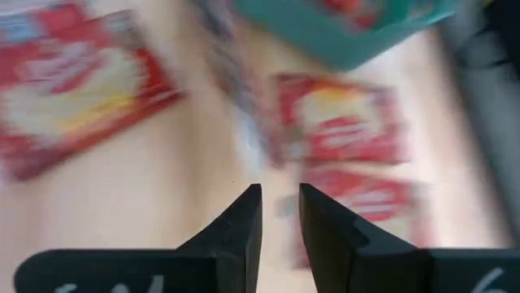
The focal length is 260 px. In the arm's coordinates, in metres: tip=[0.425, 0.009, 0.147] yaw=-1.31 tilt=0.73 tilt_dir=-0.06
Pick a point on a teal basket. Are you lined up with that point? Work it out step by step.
Teal basket: at (291, 19)
Going straight down, the gripper lands at: (225, 218)
Error right in the picture: about 0.054 m
Error up in the picture: about 0.206 m
Picture right, in the arm's axes = (cos(yaw), sin(yaw)) = (cos(-1.31), sin(-1.31)) = (0.258, -0.966)
Picture up, in the arm's axes = (-sin(yaw), cos(yaw)) = (0.966, 0.258)
Move = error right * picture right + error up * picture up = 0.054 * (0.258, -0.966) + 0.206 * (0.966, 0.258) = (0.213, 0.001) m
New position = tip + move = (0.425, 0.009) + (0.213, 0.001) = (0.638, 0.010) m
Distance to move = sqrt(0.213^2 + 0.001^2) = 0.213 m
Lined up (within 0.02 m)? 0.213 >= 0.02, so no
